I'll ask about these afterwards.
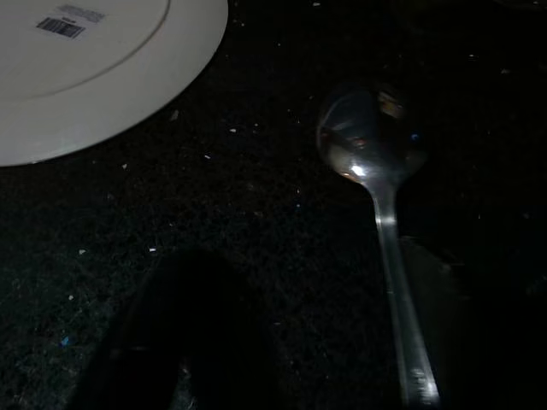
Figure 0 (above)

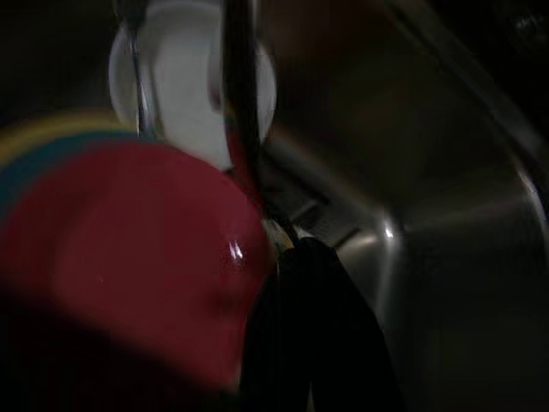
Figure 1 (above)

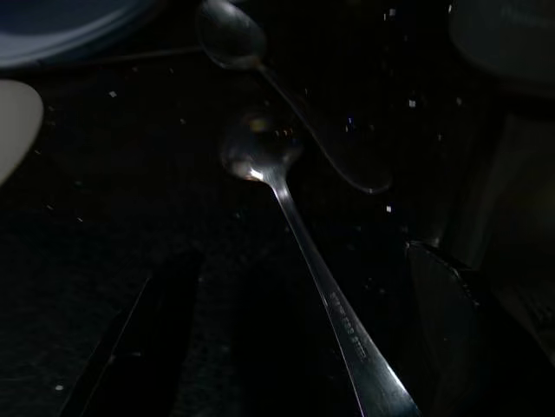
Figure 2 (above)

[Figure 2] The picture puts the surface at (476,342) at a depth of 0.071 m.
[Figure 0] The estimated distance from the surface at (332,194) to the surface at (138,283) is 0.072 m.
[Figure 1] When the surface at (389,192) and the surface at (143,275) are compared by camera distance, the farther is the surface at (389,192).
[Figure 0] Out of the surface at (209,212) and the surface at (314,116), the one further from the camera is the surface at (314,116).
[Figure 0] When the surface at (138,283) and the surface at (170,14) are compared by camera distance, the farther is the surface at (170,14).
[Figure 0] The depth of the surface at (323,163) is 0.131 m.
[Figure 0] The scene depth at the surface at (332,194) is 0.125 m.
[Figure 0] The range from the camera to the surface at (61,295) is 0.109 m.
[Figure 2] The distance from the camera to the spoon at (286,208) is 0.150 m.
